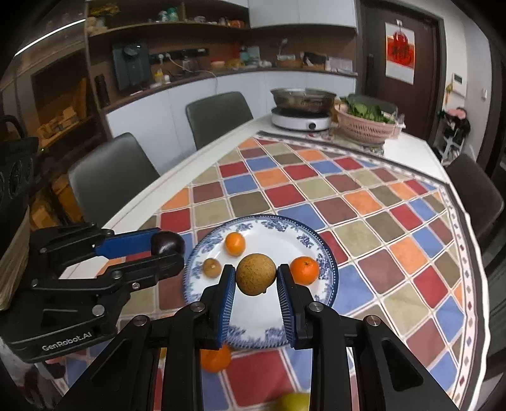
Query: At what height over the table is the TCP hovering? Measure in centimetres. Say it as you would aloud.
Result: Thirteen centimetres
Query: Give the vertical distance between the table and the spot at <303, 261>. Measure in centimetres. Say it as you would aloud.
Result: Three centimetres
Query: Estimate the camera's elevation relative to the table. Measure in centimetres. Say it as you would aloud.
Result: Twenty-five centimetres
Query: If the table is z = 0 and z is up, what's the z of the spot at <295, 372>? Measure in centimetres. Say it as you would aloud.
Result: Zero centimetres
